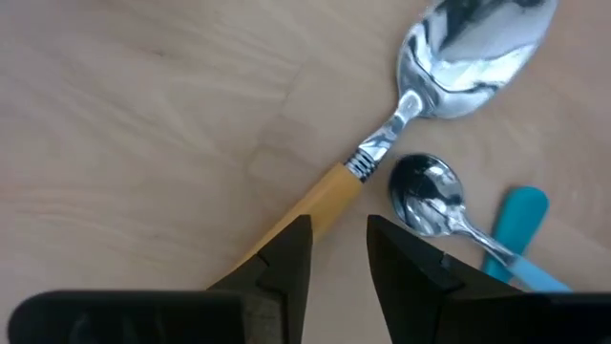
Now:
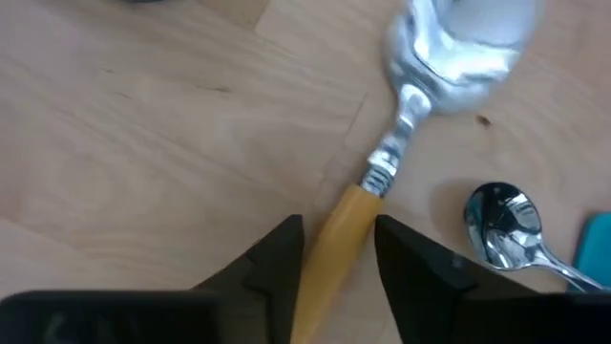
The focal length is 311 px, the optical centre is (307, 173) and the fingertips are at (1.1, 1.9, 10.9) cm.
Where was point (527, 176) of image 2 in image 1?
[455, 150]
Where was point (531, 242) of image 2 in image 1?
[452, 211]
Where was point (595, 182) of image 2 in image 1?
[516, 160]
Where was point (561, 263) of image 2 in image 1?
[480, 232]
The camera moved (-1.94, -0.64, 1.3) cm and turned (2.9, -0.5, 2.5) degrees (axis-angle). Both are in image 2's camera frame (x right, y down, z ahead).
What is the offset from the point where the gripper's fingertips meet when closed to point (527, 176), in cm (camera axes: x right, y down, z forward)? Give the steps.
In image 1: (455, 150)
Lens distortion: small
With the camera's turn undone = (455, 150) rotated by (-2.9, 0.5, -2.5) degrees = (457, 159)
Shift in x = 457 - 527 = -70 px
Pixels from centre = 457 - 307 = 150 px
Depth = (focal length * move right - pixels from centre * move ahead) / shift = (311 * (-1.94) - 150 * 1.3) / (-70) = (-603.34 - 195) / (-70) = -798.34 / (-70) = 11.4 cm
Right of the camera = (x - centre x) * depth / focal length = (527 - 307) * 11.4 / 311 = 8.1 cm
Down from the camera = (y - centre y) * depth / focal length = (176 - 173) * 11.4 / 311 = 0.1 cm
Offset = (right, down, depth) - fingertips = (8.1, 0.1, 11.4) - (1.1, 1.9, 10.9) = (7.0, -1.8, 0.5) cm
Between the fingers? no
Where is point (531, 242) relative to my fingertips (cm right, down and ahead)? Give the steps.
In image 1: (452, 211)
Lens distortion: small
With the camera's turn undone = (452, 211) rotated by (-2.9, 0.5, -2.5) degrees = (458, 221)
Shift in x = 458 - 531 = -73 px
Pixels from centre = 458 - 307 = 151 px
Depth = (focal length * move right - pixels from centre * move ahead) / shift = (311 * (-1.94) - 151 * 1.3) / (-73) = (-603.34 - 196.3) / (-73) = -799.64 / (-73) = 11.0 cm
Right of the camera ≈ 8.1 cm
Down from the camera ≈ 2.4 cm
Offset = (right, down, depth) - fingertips = (8.1, 2.4, 11.0) - (1.1, 1.9, 10.9) = (7.0, 0.5, 0.1) cm
Between the fingers? no
